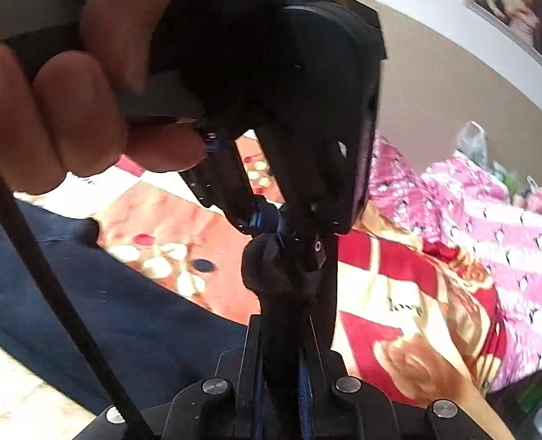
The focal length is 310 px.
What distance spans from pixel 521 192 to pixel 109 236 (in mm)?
1620

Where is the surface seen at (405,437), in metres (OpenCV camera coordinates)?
(0.033, 0.053, 0.057)

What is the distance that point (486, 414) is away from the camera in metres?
0.192

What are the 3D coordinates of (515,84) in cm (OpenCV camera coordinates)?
(151.8, -88.7, 136.9)

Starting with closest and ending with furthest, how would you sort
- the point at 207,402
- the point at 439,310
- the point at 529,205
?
the point at 207,402 → the point at 439,310 → the point at 529,205

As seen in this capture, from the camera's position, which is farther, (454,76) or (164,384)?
(454,76)

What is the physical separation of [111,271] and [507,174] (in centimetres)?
161.7

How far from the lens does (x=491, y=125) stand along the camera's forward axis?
1.394 metres

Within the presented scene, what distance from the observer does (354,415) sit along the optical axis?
6.5 centimetres

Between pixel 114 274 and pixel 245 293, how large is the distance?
132 millimetres

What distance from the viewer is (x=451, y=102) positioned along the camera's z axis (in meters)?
1.397

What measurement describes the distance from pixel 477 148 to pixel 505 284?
0.959m

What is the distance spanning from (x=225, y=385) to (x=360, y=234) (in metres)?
0.447

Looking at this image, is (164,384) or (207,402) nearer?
(207,402)

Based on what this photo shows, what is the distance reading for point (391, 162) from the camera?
45.32 inches

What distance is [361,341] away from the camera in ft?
0.919

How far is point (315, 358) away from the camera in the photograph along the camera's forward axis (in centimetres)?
9.1

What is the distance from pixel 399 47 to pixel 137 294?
169.3cm

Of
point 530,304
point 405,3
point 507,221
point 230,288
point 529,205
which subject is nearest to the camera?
point 230,288

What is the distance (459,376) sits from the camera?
9.83 inches

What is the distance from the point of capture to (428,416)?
5.9 centimetres

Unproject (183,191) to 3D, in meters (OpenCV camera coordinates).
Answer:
(-0.132, -0.044, 0.457)

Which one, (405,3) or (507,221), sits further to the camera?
(405,3)
